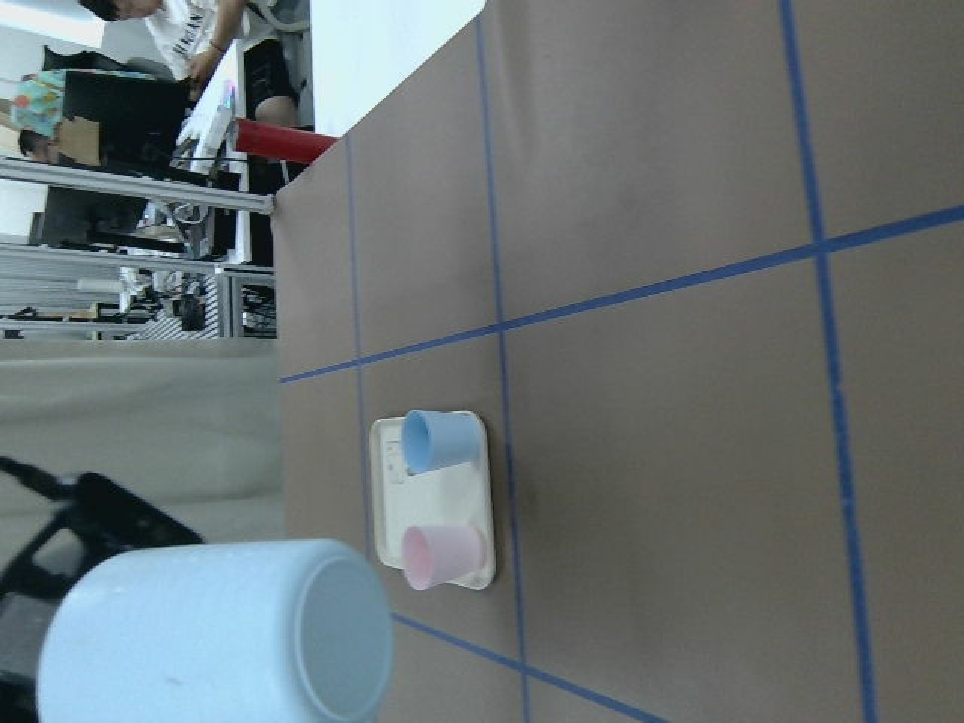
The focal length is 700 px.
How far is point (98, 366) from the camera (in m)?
1.813
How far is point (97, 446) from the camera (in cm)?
179.4
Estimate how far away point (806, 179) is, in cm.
52.3
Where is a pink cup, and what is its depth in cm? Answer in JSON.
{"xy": [440, 553], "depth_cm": 81.7}
